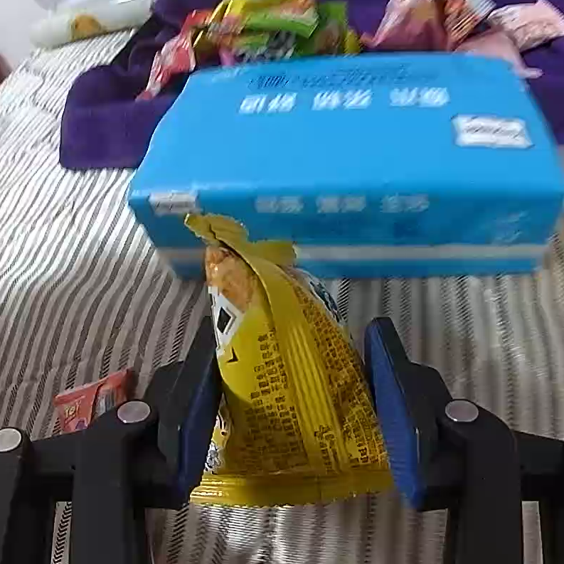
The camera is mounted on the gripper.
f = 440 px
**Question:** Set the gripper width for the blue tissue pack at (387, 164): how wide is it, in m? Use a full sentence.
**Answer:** In reality, the blue tissue pack at (387, 164) is 0.092 m wide.

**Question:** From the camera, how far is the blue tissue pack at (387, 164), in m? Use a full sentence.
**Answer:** The camera is separated from the blue tissue pack at (387, 164) by 0.137 m.

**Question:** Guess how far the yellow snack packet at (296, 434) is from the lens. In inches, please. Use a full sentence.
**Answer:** From the lens, the yellow snack packet at (296, 434) is about 3.6 in away.

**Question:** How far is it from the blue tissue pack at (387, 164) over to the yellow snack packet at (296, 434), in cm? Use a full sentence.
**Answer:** The yellow snack packet at (296, 434) lies at a distance from the blue tissue pack at (387, 164) of about 8.5 cm.

